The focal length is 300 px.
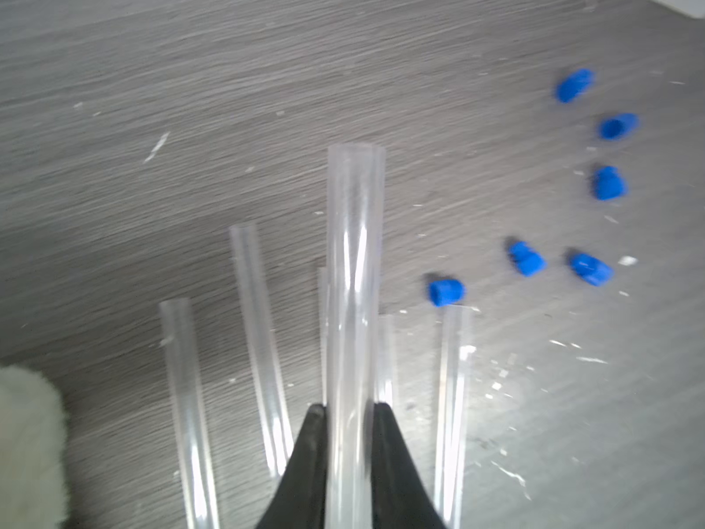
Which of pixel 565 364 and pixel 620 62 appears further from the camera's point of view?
pixel 620 62

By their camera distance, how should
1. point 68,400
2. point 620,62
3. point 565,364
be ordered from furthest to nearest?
point 620,62 → point 565,364 → point 68,400

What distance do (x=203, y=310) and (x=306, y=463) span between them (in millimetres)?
142

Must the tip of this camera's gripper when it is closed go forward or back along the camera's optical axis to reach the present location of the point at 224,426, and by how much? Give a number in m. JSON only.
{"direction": "forward", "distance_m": 0.082}

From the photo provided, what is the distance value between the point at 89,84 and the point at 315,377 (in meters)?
0.234

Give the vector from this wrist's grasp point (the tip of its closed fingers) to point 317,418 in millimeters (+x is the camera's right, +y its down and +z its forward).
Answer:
(-6, -8, -13)

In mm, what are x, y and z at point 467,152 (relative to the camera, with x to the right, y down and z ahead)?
(83, -76, 215)

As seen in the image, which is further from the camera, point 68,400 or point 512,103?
point 512,103

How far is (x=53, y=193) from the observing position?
0.178 metres

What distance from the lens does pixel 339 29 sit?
21.1 cm

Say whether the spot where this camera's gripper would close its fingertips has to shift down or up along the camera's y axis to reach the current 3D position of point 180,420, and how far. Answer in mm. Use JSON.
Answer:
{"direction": "down", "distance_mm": 40}

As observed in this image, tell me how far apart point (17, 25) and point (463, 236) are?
1.079 feet

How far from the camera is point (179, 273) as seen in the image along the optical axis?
0.183 m

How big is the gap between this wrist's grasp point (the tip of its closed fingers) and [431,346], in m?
0.117

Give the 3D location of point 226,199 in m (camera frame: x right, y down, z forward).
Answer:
(-0.084, -0.040, 0.191)

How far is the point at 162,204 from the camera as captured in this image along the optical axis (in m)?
0.186

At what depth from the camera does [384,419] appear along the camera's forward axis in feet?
0.276

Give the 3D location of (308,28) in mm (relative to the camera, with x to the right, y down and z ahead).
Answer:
(-32, -160, 209)

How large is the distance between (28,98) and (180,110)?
96mm

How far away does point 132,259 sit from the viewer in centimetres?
18.1

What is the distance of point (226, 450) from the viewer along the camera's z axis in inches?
7.01

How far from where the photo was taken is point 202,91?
195 millimetres

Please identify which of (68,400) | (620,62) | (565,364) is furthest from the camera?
(620,62)

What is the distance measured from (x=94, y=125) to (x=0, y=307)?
0.118 meters

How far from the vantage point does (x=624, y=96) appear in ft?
0.771

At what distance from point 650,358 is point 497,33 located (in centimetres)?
24.8
